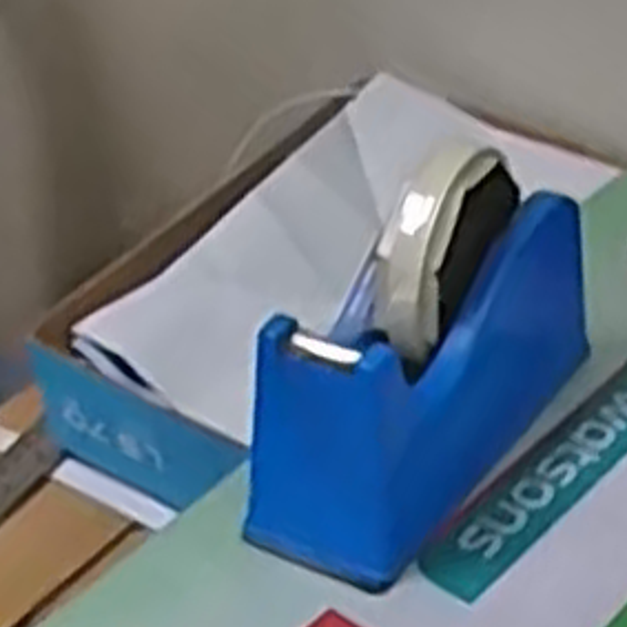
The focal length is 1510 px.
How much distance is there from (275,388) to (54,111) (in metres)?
0.77

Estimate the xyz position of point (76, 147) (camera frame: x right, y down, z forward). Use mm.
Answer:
(-189, -132, 1226)

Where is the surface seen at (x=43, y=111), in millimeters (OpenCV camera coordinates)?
(-212, -158, 1211)

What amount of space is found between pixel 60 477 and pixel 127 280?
0.11 meters

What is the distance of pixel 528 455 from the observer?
54.6cm

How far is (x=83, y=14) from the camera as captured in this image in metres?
1.14

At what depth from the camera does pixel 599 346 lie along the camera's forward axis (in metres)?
0.60

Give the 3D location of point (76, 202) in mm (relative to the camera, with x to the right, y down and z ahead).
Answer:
(-194, -91, 1262)

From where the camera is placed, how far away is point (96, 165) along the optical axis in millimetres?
1227

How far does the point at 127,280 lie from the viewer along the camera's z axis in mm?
767

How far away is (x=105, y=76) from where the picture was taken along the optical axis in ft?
3.86

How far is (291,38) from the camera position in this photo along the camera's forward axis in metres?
1.12

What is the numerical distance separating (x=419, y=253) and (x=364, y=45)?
56.3 centimetres

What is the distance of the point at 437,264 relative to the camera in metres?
0.50

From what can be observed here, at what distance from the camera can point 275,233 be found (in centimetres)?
78.7
